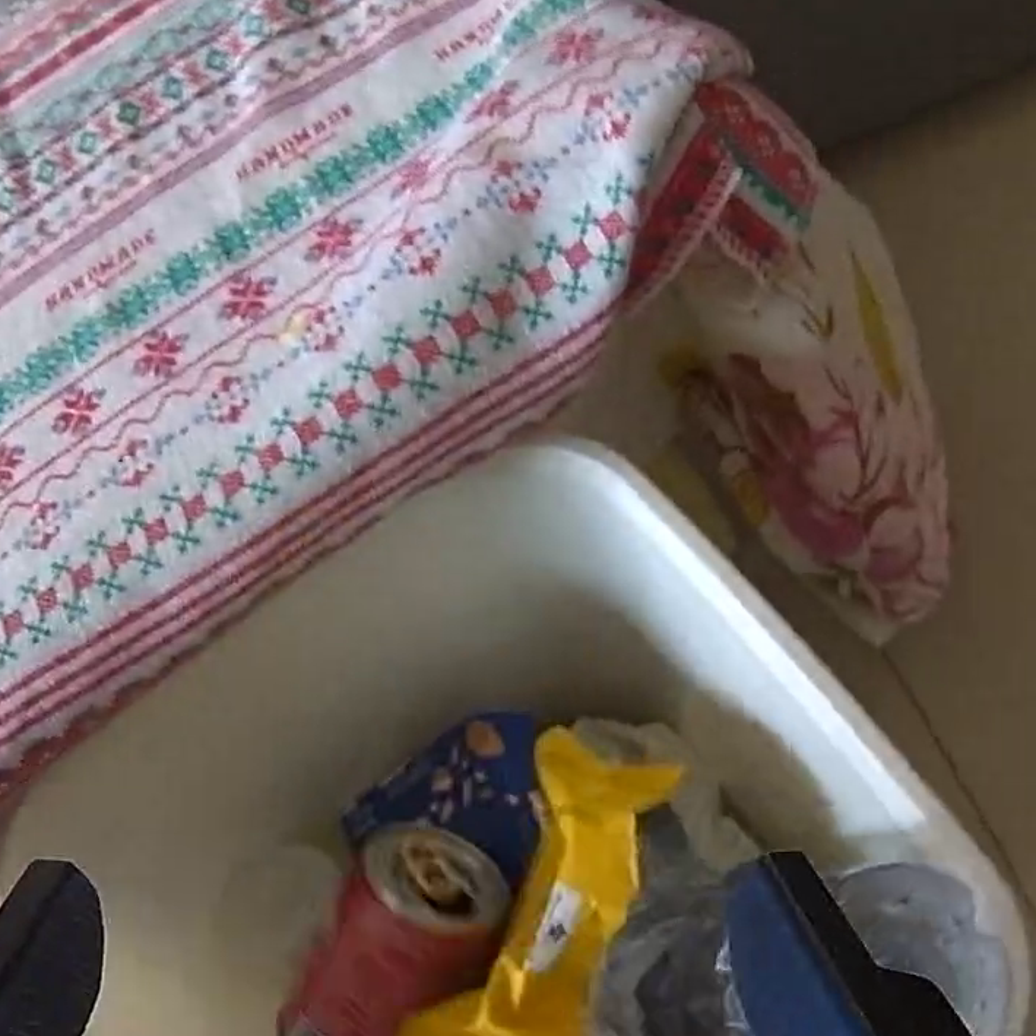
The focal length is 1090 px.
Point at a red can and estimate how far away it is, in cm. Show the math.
Pixel: (420, 906)
Opposite edges: (328, 931), (455, 994)
Size in the image = √((455 − 328)² + (994 − 931)²) = 142 px
Real size ≈ 4.6 cm
Depth = focal length × real size ÷ size in the image = 1090 × 4.6 ÷ 142 = 35.3 cm
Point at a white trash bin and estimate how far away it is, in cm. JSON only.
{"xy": [550, 583], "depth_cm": 35.8}
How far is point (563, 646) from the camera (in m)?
0.393
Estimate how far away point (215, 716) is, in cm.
32.2
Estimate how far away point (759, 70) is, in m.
0.516
